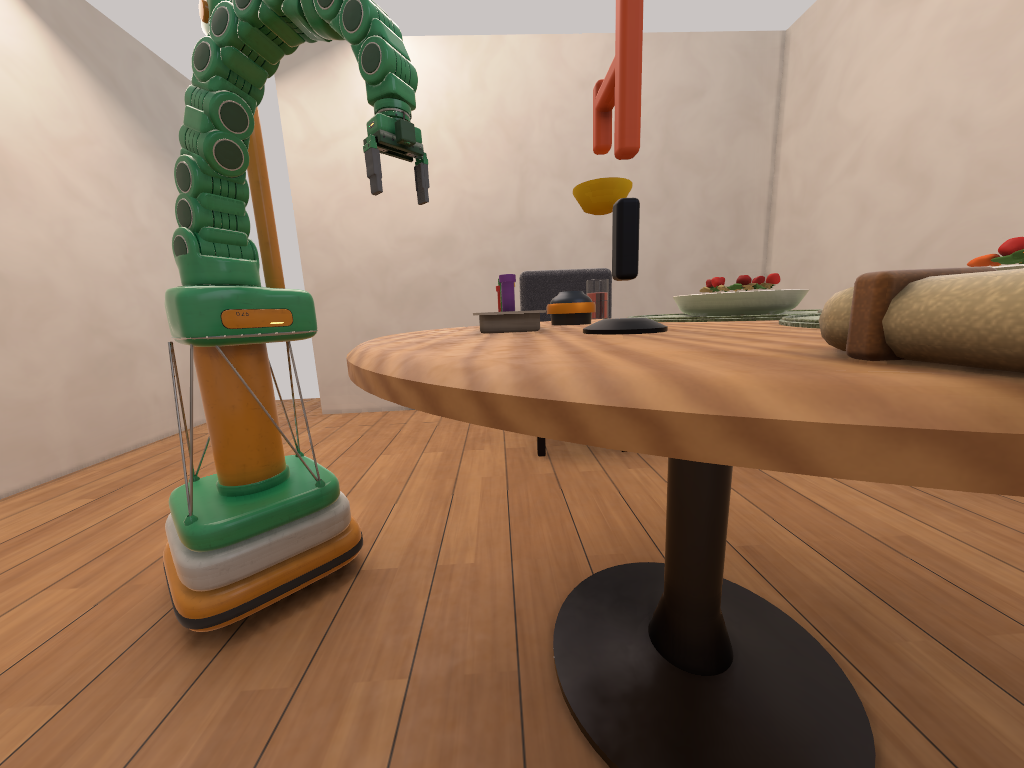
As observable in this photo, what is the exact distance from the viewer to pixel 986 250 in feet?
5.505

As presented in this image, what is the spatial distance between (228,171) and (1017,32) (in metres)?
3.040

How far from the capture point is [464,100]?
8.941ft

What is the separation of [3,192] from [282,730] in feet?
9.371

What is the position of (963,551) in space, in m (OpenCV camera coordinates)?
(1.390, 0.516, 1.134)

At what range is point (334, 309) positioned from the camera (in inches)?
116.66

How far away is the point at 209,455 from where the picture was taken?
2.243m

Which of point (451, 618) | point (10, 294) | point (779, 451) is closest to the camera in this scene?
point (779, 451)

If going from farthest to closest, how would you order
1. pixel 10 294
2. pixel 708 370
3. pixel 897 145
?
pixel 897 145, pixel 10 294, pixel 708 370

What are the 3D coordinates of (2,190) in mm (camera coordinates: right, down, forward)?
(-2519, -957, 1821)

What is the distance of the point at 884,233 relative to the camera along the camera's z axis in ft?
6.925

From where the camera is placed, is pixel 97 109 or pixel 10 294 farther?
pixel 97 109

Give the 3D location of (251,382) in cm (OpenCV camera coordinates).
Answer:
(-72.2, -0.4, 102.1)

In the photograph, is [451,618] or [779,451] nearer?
[779,451]

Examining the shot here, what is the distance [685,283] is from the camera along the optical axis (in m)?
3.043

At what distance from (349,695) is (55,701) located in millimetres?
635

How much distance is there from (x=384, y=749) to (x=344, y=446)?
6.045 ft

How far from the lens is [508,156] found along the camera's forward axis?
2.808 meters

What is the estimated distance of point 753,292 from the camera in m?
0.752

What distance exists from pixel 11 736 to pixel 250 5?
1.526 m

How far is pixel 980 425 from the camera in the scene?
4.76 inches

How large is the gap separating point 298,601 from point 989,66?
3450 mm

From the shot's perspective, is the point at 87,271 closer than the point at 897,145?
No
